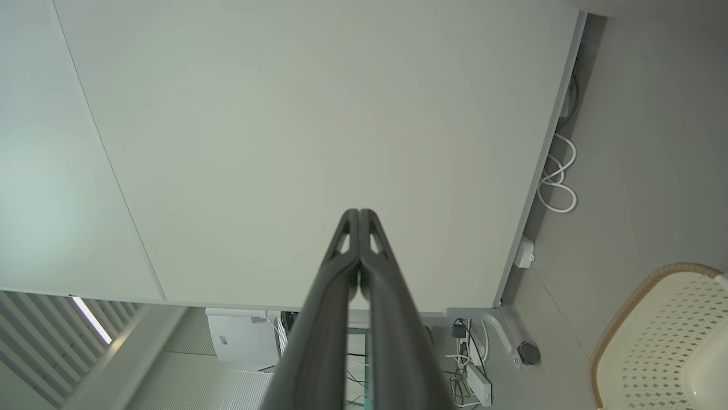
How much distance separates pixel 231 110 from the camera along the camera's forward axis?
0.644 metres

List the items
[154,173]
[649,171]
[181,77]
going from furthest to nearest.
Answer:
[154,173]
[181,77]
[649,171]

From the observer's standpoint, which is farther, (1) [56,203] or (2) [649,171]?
(1) [56,203]

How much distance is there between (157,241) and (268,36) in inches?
27.08

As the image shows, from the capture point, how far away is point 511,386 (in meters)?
0.980

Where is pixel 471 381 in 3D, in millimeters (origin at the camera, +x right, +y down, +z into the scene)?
(505, 847, 1274)

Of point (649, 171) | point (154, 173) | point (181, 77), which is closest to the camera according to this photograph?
point (649, 171)

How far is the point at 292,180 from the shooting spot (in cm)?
74.1

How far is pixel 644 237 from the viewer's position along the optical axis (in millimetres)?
501

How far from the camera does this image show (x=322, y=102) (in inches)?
25.58

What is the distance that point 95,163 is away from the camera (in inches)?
26.99

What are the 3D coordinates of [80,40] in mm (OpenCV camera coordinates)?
(-612, -348, 554)

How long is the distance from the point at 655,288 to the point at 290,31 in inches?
29.44

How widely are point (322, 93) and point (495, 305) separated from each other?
89.8cm

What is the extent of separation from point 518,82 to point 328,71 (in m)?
0.438

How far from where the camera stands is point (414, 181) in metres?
0.753

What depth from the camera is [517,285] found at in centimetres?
95.6

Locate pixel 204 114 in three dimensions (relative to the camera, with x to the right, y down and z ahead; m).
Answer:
(-0.375, -0.206, 0.644)

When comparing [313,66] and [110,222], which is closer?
[313,66]

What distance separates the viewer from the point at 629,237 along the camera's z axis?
0.534m

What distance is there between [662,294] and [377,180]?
0.572 m

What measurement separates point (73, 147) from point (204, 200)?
13.39 inches

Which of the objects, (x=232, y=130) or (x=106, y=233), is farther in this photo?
(x=106, y=233)
